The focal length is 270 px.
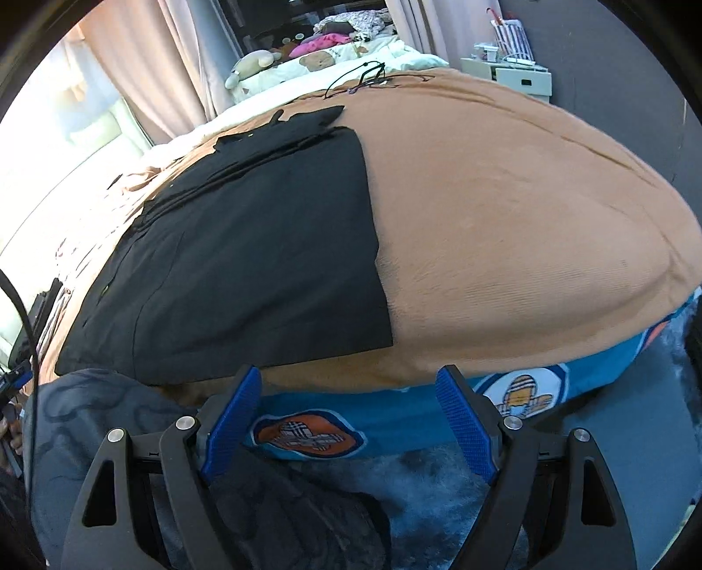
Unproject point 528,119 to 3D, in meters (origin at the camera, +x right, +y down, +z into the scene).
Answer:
(0.241, -0.235, 0.252)

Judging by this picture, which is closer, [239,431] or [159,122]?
[239,431]

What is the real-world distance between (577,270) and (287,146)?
31.8 cm

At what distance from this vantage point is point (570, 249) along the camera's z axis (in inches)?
5.47

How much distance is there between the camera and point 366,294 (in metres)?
0.164

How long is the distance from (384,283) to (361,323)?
0.029 meters

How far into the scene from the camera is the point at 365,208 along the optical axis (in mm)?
202

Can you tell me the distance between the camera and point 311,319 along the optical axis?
16.7cm

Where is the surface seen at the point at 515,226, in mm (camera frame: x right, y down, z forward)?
(117, -48, 163)

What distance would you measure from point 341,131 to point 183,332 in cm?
28.1

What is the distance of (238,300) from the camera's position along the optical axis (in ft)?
0.599

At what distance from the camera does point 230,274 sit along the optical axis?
0.198m

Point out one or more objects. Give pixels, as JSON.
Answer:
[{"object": "dark furry rug", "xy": [417, 496]}, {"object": "black cable", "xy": [360, 76]}, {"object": "white nightstand", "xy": [513, 79]}]

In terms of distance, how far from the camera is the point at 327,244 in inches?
7.47

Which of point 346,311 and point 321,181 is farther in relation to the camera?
point 321,181

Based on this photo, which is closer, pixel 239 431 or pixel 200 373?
pixel 239 431

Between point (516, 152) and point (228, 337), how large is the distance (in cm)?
31.0

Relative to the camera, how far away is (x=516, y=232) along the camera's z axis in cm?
16.0
